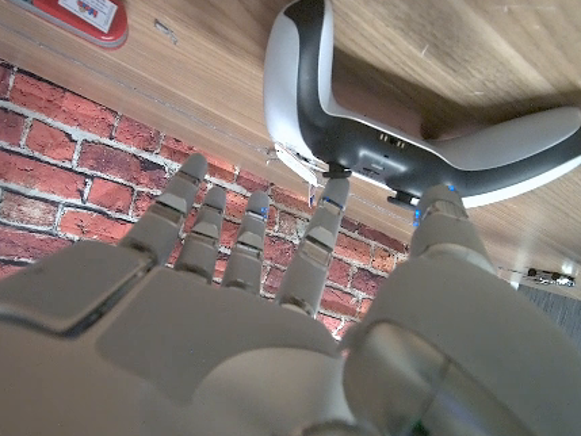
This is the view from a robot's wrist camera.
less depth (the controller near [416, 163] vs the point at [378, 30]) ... The point at [378, 30].
